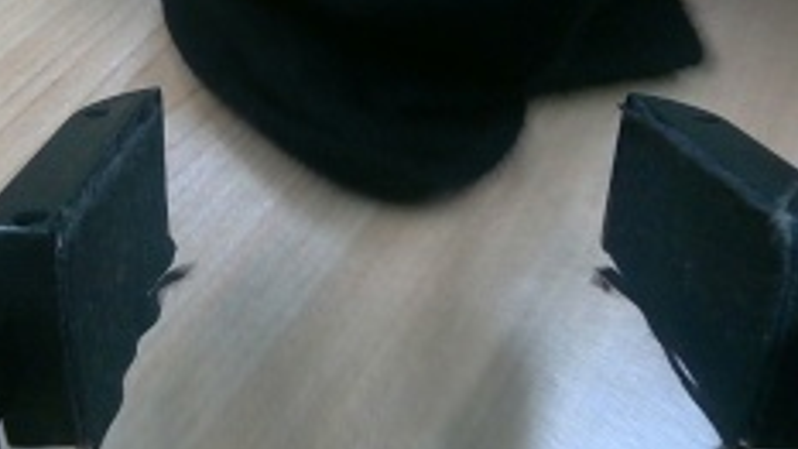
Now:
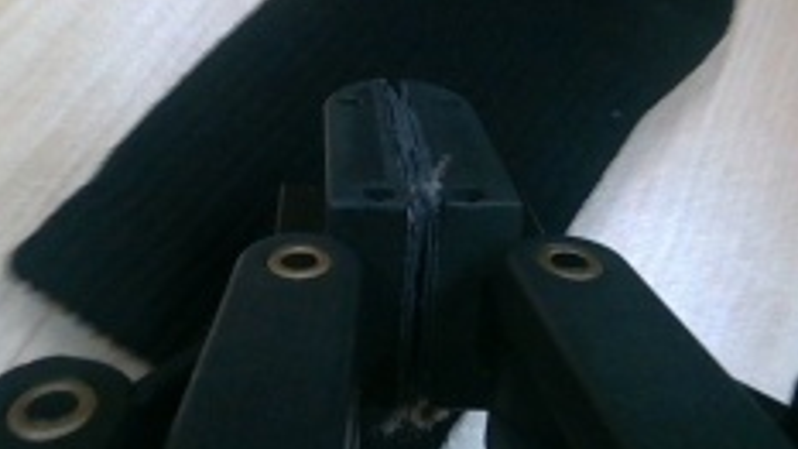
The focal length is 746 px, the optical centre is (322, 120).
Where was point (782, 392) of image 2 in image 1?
hidden
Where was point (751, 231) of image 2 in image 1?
hidden
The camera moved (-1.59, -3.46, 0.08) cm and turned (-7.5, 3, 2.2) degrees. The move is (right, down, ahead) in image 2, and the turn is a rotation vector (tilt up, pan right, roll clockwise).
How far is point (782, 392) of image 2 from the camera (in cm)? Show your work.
In image 1: hidden, so can't triangulate
Estimated depth ≈ 12.8 cm
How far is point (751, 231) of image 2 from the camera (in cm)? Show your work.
In image 1: hidden, so can't triangulate
Estimated depth ≈ 14.3 cm
